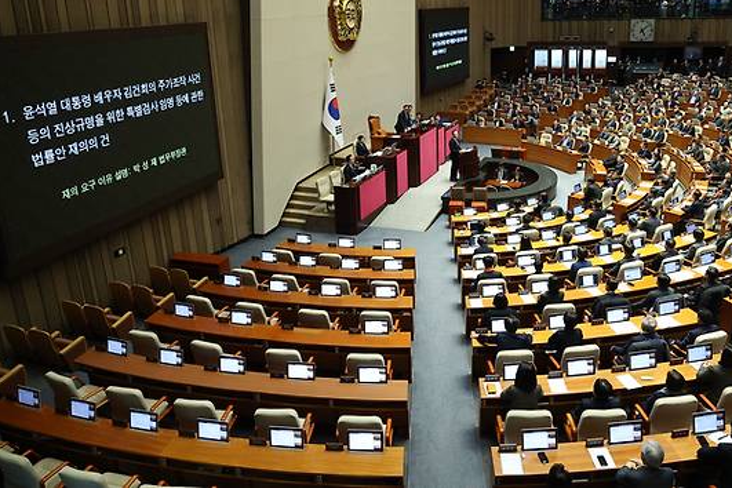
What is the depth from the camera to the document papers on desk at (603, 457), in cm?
571.1
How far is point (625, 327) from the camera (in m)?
8.305
